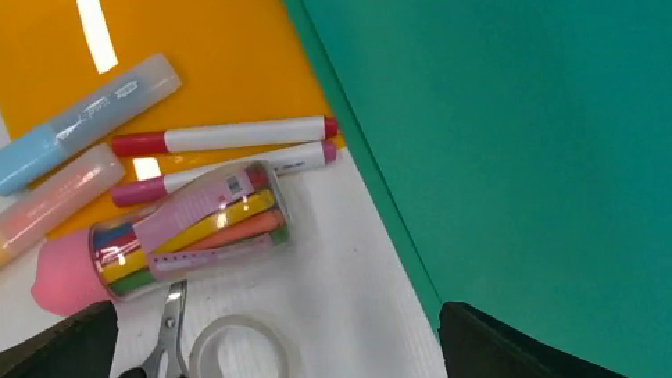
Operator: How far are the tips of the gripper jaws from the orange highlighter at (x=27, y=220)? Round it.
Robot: 0.20 m
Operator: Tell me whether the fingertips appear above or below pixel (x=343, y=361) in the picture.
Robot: above
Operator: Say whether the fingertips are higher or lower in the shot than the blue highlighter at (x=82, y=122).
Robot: lower
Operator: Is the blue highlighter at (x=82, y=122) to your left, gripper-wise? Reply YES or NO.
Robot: YES
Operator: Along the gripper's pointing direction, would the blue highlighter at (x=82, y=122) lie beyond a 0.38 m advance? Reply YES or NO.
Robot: NO
